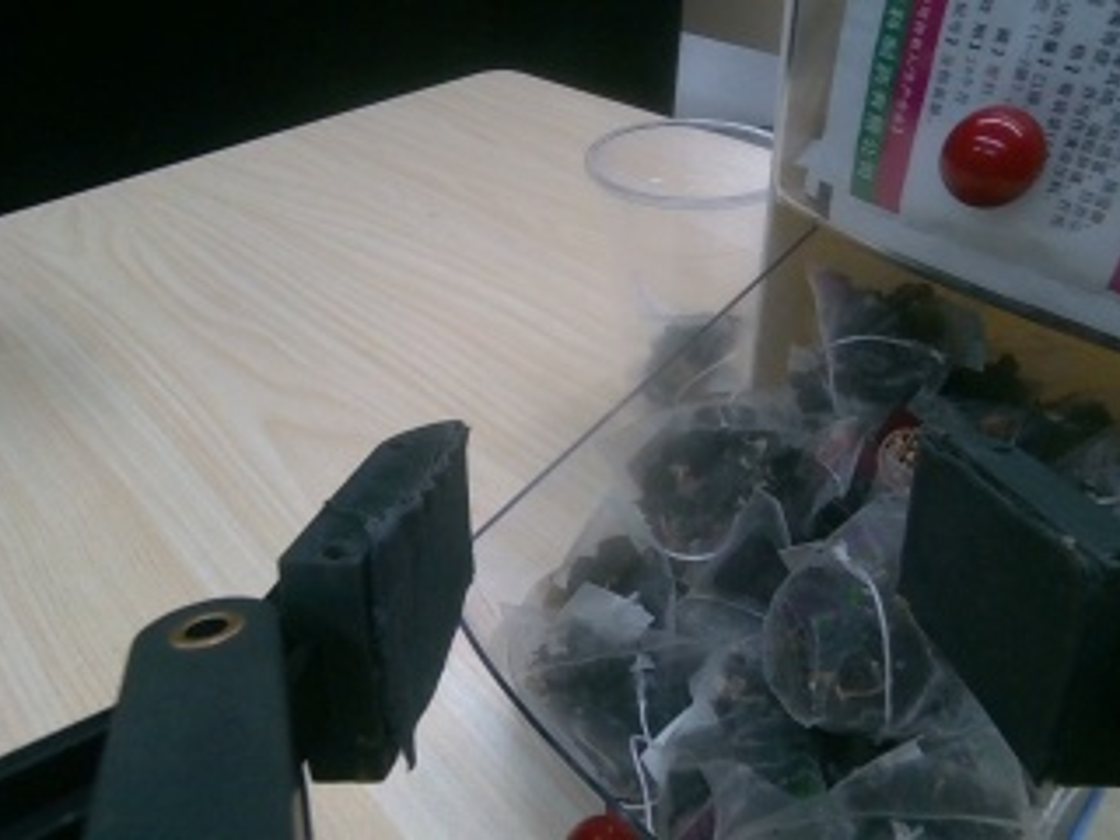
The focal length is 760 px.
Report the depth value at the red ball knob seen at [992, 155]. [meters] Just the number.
0.133
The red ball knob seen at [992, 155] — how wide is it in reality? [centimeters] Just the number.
1.7
